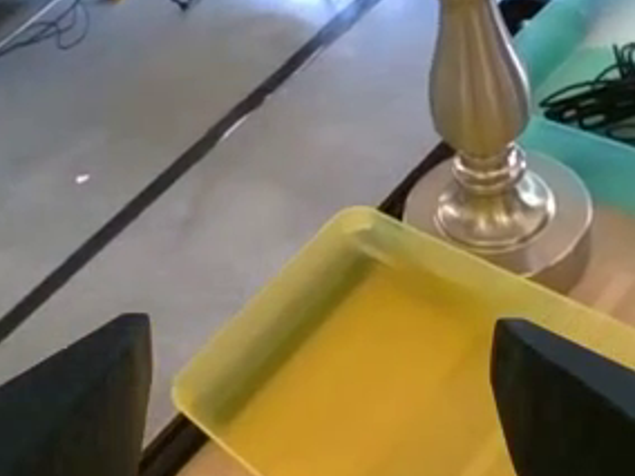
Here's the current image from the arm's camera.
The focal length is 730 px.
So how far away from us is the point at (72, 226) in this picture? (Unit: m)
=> 2.03 m
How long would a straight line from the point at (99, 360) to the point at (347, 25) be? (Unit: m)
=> 2.39 m
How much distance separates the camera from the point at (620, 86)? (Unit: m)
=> 0.57 m
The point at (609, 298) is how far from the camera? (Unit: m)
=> 0.49 m
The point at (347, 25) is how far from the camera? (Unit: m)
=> 2.37 m
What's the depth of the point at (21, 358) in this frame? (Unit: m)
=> 1.73 m
